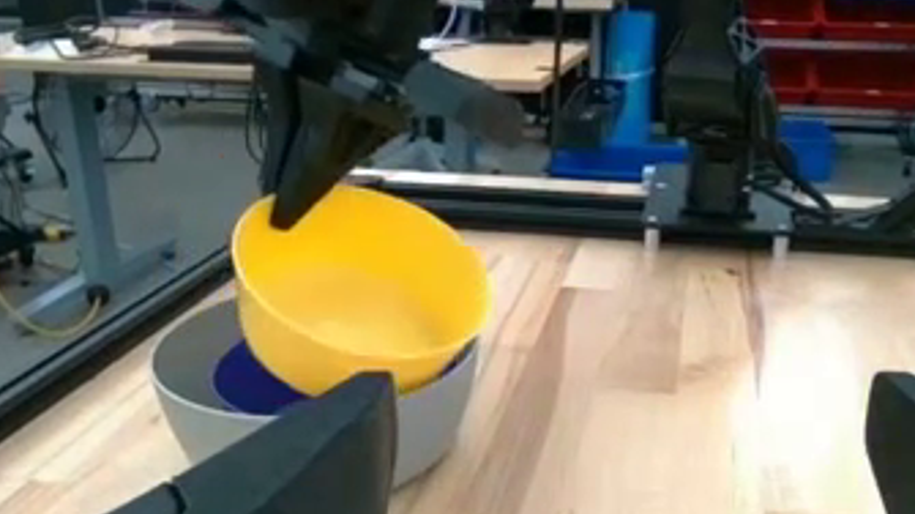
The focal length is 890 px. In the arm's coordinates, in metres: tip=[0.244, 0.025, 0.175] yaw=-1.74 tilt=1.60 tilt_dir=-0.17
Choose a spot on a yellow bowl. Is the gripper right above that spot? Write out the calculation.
Yellow bowl: pixel (361, 282)
Going straight down, the gripper lands: below the image
Offset right in the image ≈ -0.108 m
Offset up in the image ≈ 0.322 m
Image right, in the arm's axes = (cos(yaw), sin(yaw)) = (cos(-1.74), sin(-1.74)) = (-0.168, -0.986)
Image up, in the arm's axes = (-sin(yaw), cos(yaw)) = (0.986, -0.168)
Move = offset right × image right + offset up × image up = -0.108 × (-0.168, -0.986) + 0.322 × (0.986, -0.168) = (0.336, 0.052) m
Goal = tip + move = (0.244, 0.025) + (0.336, 0.052) = (0.580, 0.077) m
Distance to move = √(0.336² + 0.052²) = 0.340 m
Lined up (within 0.02 m)? 0.340 ≥ 0.02, so no
